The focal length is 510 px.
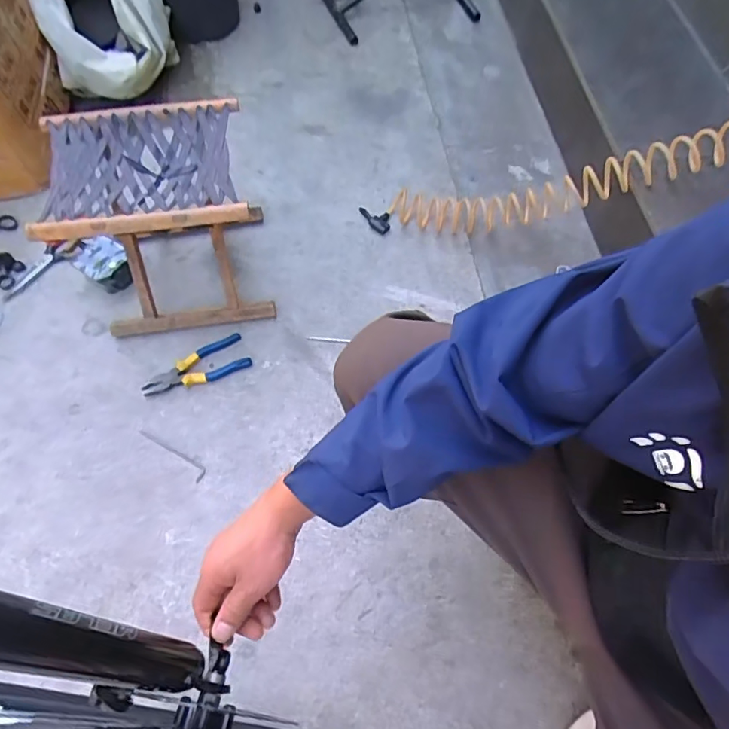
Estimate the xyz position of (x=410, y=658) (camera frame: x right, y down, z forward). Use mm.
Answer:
(65, 422, 727)

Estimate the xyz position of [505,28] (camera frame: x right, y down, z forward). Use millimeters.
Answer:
(358, -853, 1285)

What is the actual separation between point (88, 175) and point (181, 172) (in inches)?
5.31

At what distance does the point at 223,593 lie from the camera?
0.492m

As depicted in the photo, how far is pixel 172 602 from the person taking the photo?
2.495 ft

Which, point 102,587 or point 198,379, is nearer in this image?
point 102,587

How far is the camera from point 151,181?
2.527ft

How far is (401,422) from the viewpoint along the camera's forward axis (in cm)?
41.0

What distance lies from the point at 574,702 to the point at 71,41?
1.509m

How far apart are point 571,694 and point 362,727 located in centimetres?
29.4

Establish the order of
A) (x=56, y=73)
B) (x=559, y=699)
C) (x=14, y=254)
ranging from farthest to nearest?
(x=56, y=73) > (x=14, y=254) > (x=559, y=699)

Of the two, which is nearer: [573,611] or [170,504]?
[573,611]

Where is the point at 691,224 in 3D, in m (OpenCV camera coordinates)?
(0.167, -0.072, 0.258)

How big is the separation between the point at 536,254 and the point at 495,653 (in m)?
0.742

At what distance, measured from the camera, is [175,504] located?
2.675 feet

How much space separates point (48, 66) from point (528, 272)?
111.0cm

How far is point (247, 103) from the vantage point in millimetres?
1164

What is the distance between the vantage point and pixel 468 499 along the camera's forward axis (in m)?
0.489

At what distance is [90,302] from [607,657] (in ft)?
3.161

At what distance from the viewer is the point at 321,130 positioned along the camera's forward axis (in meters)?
1.151

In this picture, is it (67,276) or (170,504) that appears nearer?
(170,504)

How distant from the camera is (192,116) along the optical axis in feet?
2.607

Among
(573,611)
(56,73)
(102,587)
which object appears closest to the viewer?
(573,611)
